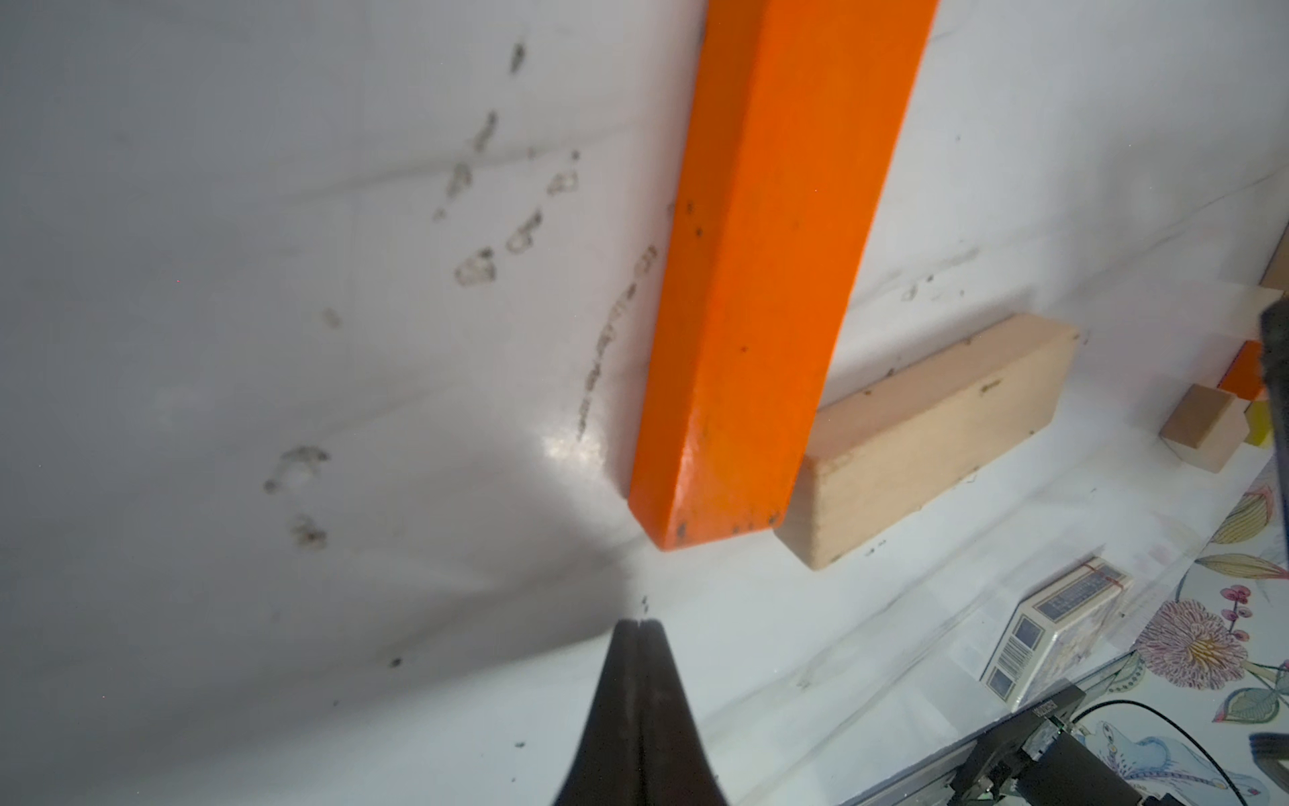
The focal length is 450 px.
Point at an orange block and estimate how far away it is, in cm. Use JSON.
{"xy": [807, 68], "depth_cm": 5.6}
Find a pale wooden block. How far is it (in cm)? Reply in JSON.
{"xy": [915, 432], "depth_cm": 9.6}
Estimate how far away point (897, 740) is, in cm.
23.7
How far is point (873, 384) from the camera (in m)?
0.105
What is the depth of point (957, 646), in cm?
21.9
